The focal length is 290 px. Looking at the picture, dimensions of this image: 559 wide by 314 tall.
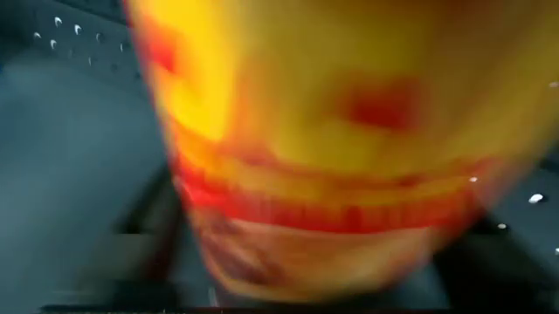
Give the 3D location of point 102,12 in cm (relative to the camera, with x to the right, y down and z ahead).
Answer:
(-12.5, -10.3, 20.2)

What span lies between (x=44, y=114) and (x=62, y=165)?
7.4 cm

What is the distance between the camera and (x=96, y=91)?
256 millimetres

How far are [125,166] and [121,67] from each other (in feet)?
0.29

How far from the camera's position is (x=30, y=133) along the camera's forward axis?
220mm

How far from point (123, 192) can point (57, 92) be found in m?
0.15

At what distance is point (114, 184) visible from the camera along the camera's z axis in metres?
0.18

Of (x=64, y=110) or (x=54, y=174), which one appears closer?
(x=54, y=174)

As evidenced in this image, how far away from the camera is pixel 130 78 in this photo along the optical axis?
232 millimetres

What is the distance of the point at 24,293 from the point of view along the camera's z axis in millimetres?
133

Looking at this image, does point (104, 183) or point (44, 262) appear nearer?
point (44, 262)

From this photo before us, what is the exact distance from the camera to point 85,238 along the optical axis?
155 mm

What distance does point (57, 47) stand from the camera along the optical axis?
0.858ft

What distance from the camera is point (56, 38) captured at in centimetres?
25.4

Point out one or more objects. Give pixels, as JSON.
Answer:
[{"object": "can", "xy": [341, 130]}]

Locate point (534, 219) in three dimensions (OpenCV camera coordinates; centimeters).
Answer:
(11.0, 2.7, 12.2)

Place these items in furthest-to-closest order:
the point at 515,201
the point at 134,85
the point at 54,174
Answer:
the point at 134,85
the point at 54,174
the point at 515,201

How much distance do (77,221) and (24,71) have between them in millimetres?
207
